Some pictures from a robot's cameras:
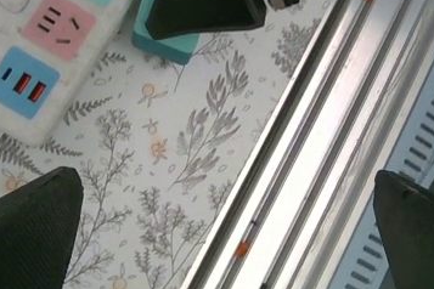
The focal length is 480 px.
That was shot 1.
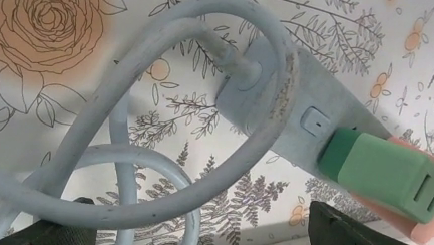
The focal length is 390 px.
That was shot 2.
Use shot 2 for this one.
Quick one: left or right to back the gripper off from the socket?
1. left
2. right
1
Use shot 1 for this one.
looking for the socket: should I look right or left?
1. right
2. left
2
